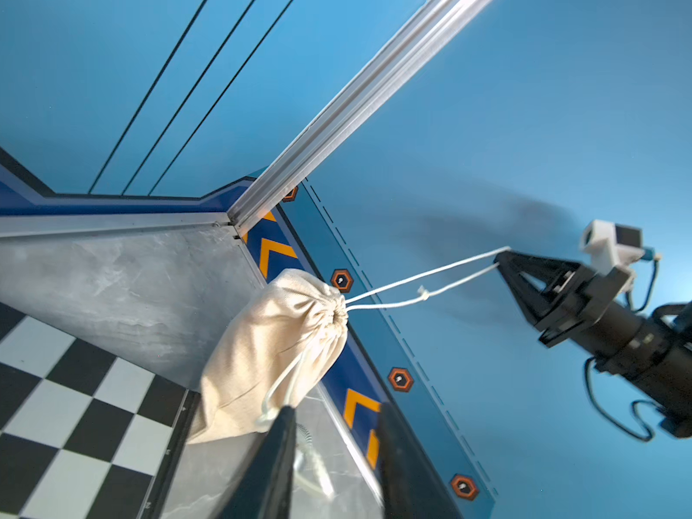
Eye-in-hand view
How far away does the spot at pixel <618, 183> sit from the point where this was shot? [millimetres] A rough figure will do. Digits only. 389
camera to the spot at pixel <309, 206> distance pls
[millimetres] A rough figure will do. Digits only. 554
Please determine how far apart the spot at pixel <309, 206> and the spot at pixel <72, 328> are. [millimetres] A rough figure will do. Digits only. 374
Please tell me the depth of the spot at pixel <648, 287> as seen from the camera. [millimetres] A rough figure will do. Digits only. 392
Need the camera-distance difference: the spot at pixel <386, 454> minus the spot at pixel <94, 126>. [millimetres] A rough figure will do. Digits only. -193
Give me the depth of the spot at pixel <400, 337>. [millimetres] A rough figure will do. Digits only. 521
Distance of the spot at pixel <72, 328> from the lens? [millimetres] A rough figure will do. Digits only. 274
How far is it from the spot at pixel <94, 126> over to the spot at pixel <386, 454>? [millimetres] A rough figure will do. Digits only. 360
